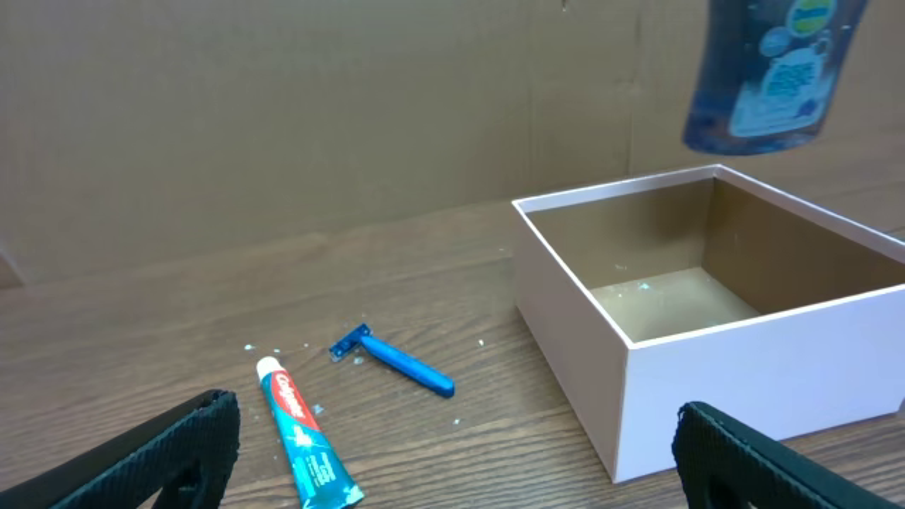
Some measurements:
Compared with the jaws, is the blue bottle at <771, 71> on the left or the right? Answer: right
How far forward is the blue bottle at <771, 71>, measured from the fingertips along where the gripper points? Answer: 202 mm
In the tool frame, what's the up-or-down component of the offset to the blue bottle at <771, 71> from the tool axis? Answer: up by 53 mm
